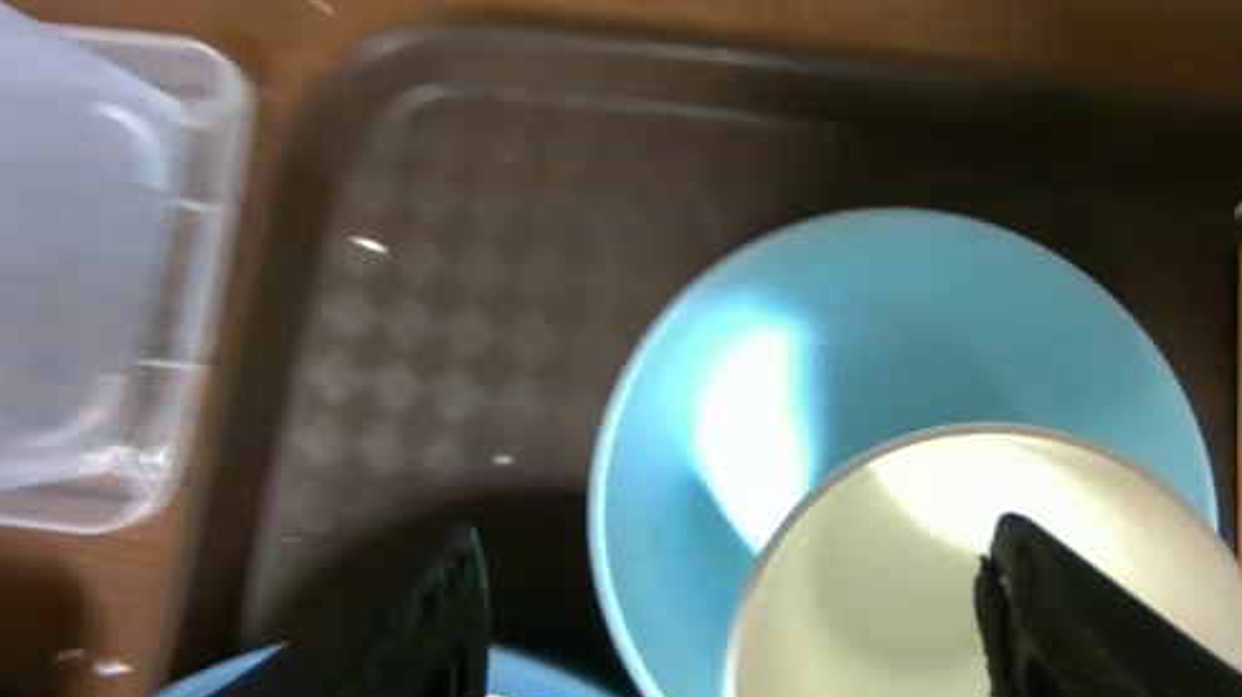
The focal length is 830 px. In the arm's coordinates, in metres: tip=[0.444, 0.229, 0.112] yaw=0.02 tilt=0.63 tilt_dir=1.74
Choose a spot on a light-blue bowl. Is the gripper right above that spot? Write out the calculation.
Light-blue bowl: pixel (893, 320)
Going straight down, the gripper lands at: (738, 564)
Offset right in the picture ≈ 0.031 m
Offset up in the picture ≈ 0.047 m
Picture right, in the arm's axes = (cos(yaw), sin(yaw)) = (cos(0.02), sin(0.02)) = (1.000, 0.020)
Picture up, in the arm's axes = (-sin(yaw), cos(yaw)) = (-0.020, 1.000)
Move = offset right × picture right + offset up × picture up = 0.031 × (1.000, 0.020) + 0.047 × (-0.020, 1.000) = (0.030, 0.048) m
Goal = tip + move = (0.444, 0.229) + (0.030, 0.048) = (0.474, 0.277) m
Distance to move = √(0.030² + 0.048²) = 0.057 m
Lined up (within 0.02 m)? 0.057 ≥ 0.02, so no
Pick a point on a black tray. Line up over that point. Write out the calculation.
Black tray: pixel (556, 166)
Going straight down, the gripper lands at: (738, 564)
Offset right in the picture ≈ -0.059 m
Offset up in the picture ≈ 0.093 m
Picture right, in the arm's axes = (cos(yaw), sin(yaw)) = (cos(0.02), sin(0.02)) = (1.000, 0.020)
Picture up, in the arm's axes = (-sin(yaw), cos(yaw)) = (-0.020, 1.000)
Move = offset right × picture right + offset up × picture up = -0.059 × (1.000, 0.020) + 0.093 × (-0.020, 1.000) = (-0.061, 0.092) m
Goal = tip + move = (0.444, 0.229) + (-0.061, 0.092) = (0.383, 0.321) m
Distance to move = √((-0.061)² + 0.092²) = 0.110 m
Lined up already (within 0.02 m)? 0.110 ≥ 0.02, so no
